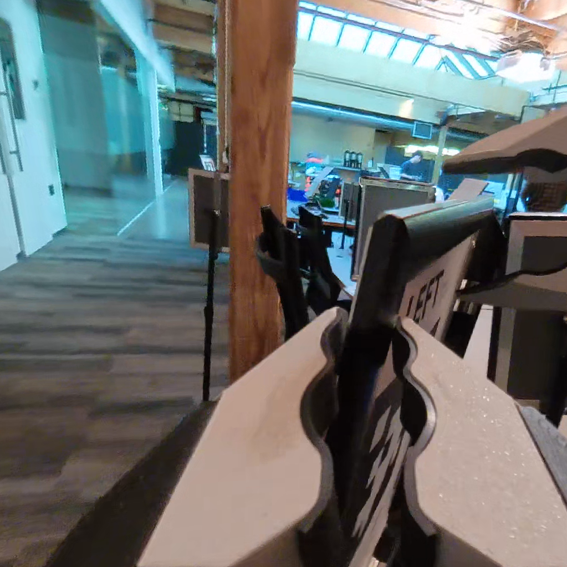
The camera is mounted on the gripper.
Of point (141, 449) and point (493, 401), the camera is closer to point (493, 401).
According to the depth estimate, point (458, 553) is 5.8 cm from the camera.
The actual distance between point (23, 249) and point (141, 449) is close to 359.2 cm.
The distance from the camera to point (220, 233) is 197.0 cm.
